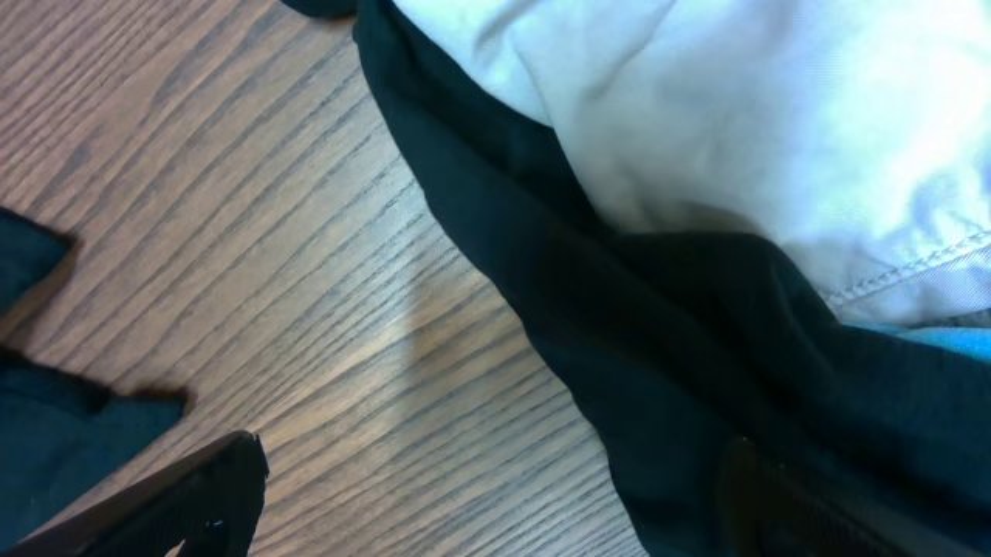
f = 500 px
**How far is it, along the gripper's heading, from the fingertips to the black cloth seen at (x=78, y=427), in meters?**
0.082

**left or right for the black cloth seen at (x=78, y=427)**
left

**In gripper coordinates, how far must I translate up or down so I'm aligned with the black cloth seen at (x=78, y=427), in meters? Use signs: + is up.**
-0.066

